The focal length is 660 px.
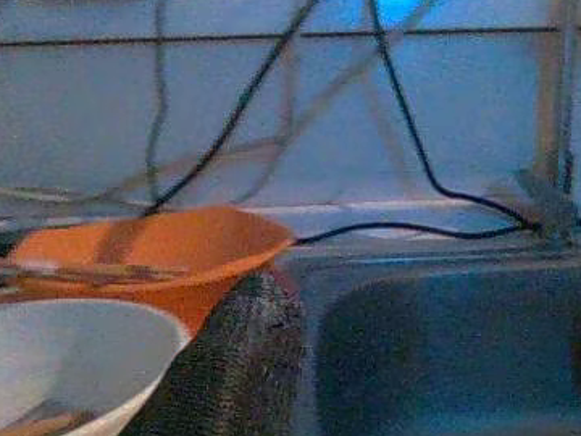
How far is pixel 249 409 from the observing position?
0.073 m

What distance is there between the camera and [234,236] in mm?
524

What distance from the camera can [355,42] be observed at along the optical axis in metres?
0.598

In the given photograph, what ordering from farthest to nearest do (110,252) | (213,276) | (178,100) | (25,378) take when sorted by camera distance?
(178,100) → (110,252) → (213,276) → (25,378)

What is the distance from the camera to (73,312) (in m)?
0.329

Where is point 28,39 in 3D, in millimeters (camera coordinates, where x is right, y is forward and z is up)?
(-224, 613, 153)

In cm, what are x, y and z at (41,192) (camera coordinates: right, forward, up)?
(-23.0, 64.8, 2.2)

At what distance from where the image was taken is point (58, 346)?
1.049 ft

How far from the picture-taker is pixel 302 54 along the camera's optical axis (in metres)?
0.603

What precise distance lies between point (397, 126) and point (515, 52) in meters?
0.128

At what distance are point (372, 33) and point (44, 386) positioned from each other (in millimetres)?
412

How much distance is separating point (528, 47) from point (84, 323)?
18.16 inches

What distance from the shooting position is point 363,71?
0.605 meters

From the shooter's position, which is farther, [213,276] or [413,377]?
[413,377]

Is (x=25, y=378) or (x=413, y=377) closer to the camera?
(x=25, y=378)

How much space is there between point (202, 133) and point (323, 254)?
0.157 metres

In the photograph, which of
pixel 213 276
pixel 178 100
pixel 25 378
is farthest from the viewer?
pixel 178 100

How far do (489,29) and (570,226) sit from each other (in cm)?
19.3

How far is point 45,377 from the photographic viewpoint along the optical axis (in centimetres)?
31.2

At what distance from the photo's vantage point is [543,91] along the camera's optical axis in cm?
59.8

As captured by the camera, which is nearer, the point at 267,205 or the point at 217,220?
the point at 217,220

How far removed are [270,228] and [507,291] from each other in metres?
0.222

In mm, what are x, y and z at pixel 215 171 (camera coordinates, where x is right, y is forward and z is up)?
(-70, 640, 43)
